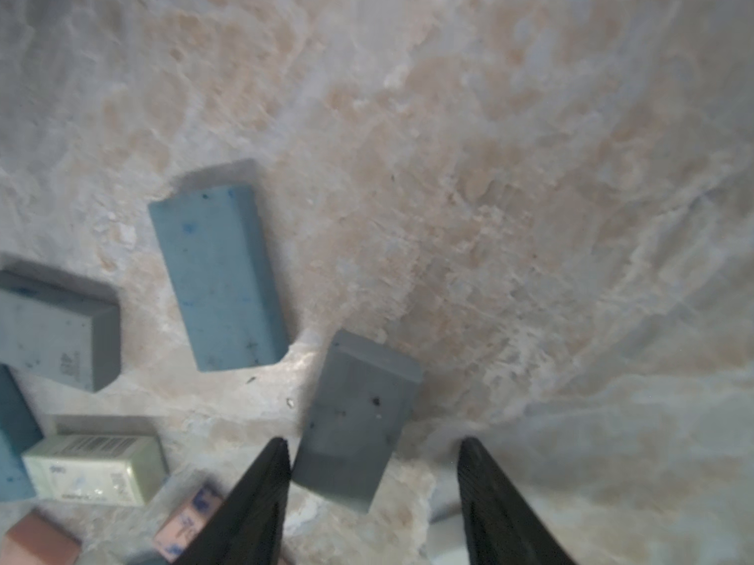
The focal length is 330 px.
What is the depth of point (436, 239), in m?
0.09
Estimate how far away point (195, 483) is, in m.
0.12
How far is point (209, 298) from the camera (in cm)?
8.9
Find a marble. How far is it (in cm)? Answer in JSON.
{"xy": [558, 166], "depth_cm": 7.8}
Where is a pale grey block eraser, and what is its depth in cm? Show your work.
Pixel: (35, 326)
Edges: (26, 370), (53, 285)
Span in the image = √((53 − 26)² + (370 − 285)²) = 89 px
Actual span ≈ 2.6 cm
Distance from the camera = focal length × actual span ÷ span in the image = 330 × 2.6 ÷ 89 = 9.6 cm
